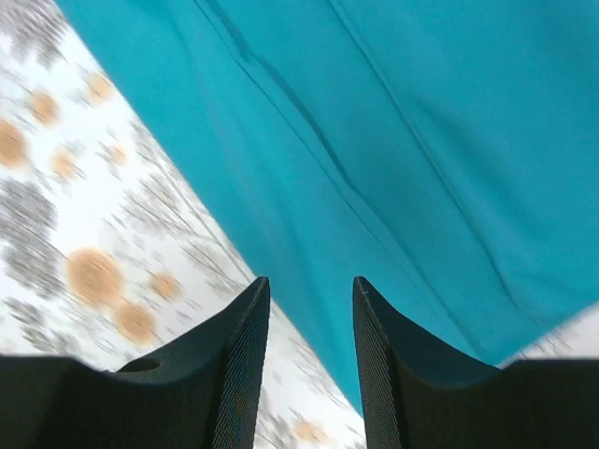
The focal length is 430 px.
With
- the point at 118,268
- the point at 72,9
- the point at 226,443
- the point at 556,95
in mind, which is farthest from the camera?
the point at 118,268

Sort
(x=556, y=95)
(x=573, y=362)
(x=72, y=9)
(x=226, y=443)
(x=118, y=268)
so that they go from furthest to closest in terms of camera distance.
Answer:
(x=118, y=268)
(x=72, y=9)
(x=556, y=95)
(x=226, y=443)
(x=573, y=362)

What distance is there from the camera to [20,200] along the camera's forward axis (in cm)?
28.1

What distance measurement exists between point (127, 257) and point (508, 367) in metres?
0.28

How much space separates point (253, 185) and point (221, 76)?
6.3 cm

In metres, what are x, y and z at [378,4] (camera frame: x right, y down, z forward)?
(0.040, -0.111, 0.215)

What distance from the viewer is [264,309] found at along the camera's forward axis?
0.420ft

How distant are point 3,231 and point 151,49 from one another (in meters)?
0.16

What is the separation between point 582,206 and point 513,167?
0.04m

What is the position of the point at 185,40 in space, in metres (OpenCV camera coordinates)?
(-0.063, -0.101, 0.236)

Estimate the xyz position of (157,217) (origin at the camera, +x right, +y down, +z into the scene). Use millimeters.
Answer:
(-88, -4, 268)

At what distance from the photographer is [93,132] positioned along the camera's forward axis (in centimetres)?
26.2

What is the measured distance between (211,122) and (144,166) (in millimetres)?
52

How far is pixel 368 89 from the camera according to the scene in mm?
227

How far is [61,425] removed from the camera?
0.03 metres

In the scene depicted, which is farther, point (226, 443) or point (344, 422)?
point (344, 422)

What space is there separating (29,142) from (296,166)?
17.0 cm

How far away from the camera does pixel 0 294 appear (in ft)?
0.99

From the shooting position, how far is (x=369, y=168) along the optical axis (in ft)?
0.78

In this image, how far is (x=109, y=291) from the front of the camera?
0.29m

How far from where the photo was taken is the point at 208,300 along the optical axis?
27.6 centimetres

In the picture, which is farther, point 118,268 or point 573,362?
point 118,268

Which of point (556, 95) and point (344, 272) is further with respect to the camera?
point (344, 272)
